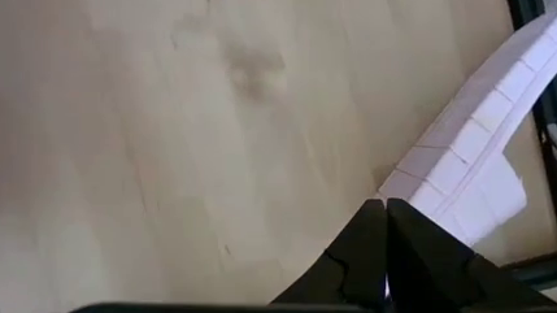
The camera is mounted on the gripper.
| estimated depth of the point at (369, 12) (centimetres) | 33 |
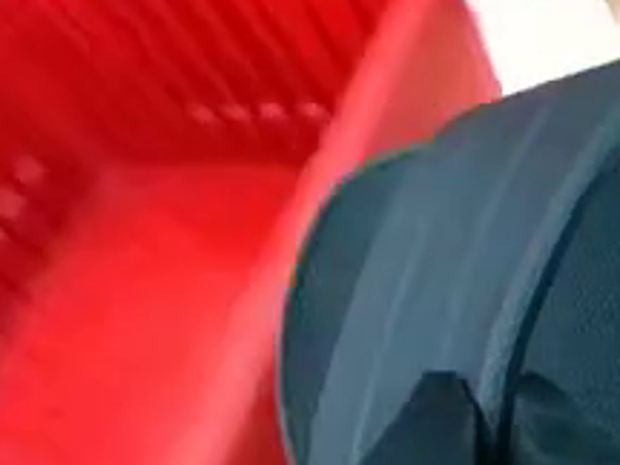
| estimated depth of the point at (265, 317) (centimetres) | 33 |
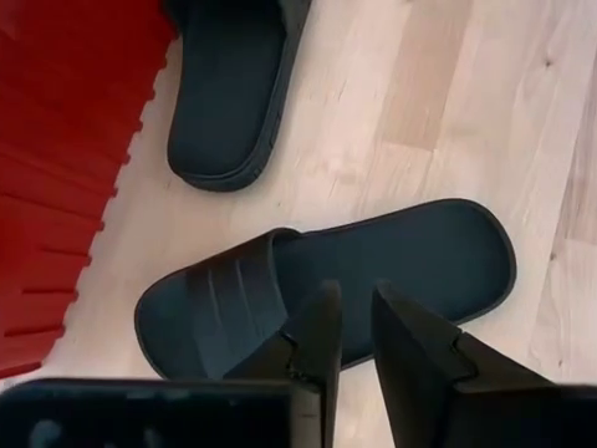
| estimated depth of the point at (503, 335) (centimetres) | 28 |
